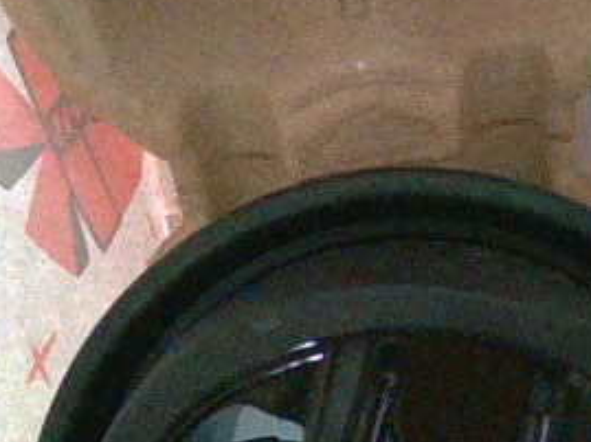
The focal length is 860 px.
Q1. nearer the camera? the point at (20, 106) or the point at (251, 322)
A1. the point at (251, 322)

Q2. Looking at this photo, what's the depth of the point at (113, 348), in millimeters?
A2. 94 millimeters

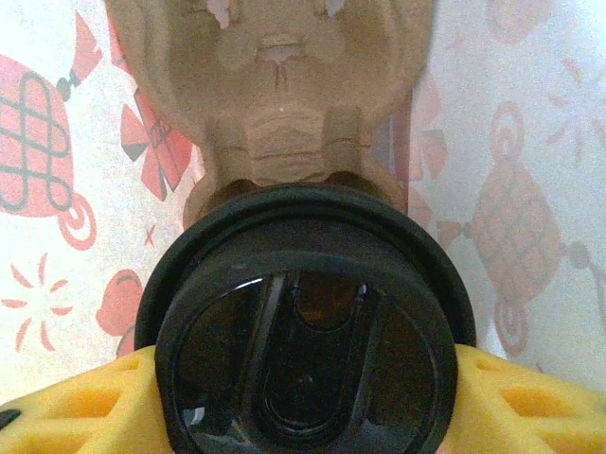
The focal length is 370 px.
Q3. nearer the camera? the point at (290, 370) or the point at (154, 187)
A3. the point at (290, 370)

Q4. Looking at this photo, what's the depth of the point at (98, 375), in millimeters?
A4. 75 millimeters

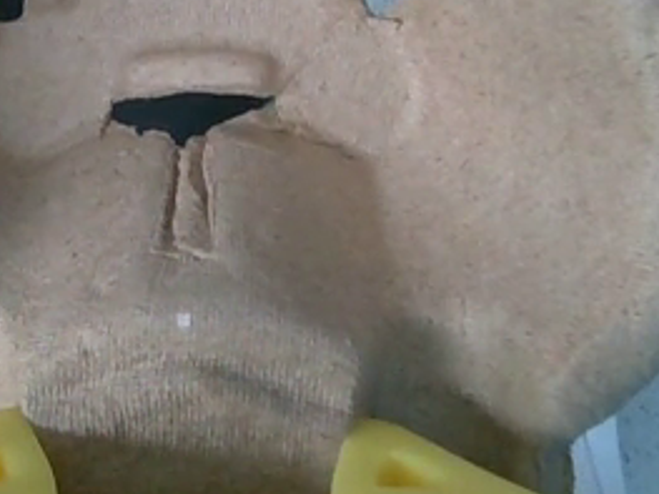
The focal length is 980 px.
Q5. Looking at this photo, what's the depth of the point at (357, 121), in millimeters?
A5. 120 millimeters

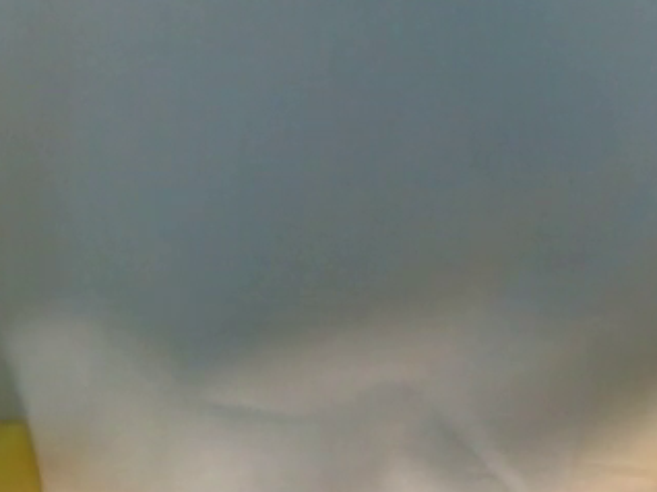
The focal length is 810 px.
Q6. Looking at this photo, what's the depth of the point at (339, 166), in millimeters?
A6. 71 millimeters

